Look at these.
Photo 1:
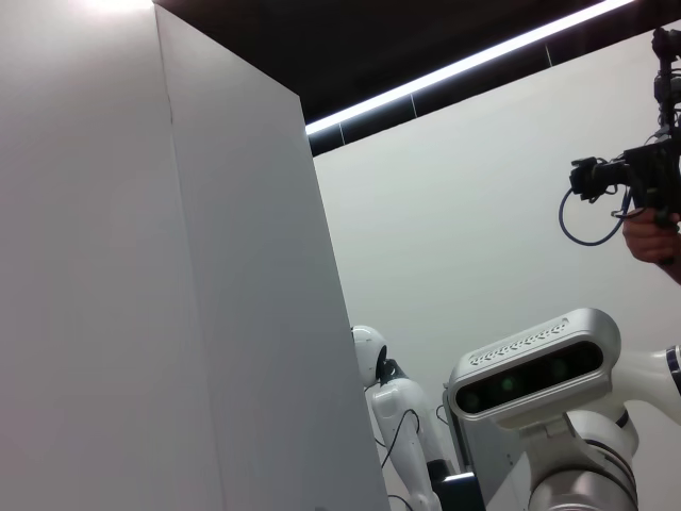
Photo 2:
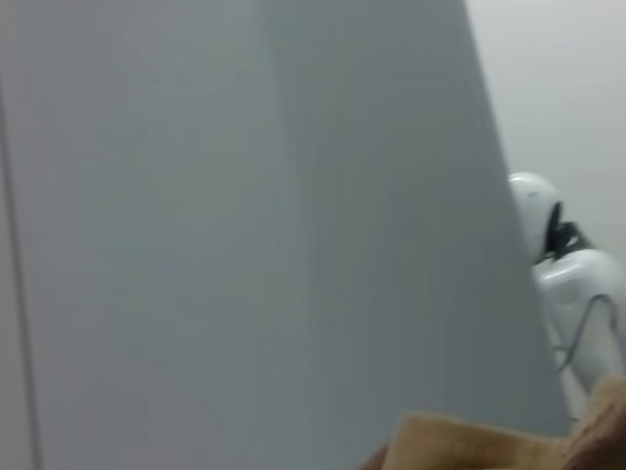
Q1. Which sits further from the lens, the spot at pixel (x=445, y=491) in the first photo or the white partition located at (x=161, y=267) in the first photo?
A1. The spot at pixel (x=445, y=491) in the first photo.

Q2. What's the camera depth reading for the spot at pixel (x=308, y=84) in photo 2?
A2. 1.01 m.

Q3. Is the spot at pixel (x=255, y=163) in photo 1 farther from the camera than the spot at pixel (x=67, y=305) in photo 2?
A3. Yes.

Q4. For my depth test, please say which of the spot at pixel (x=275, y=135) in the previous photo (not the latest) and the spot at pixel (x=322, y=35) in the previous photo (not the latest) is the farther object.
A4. The spot at pixel (x=322, y=35) in the previous photo (not the latest).

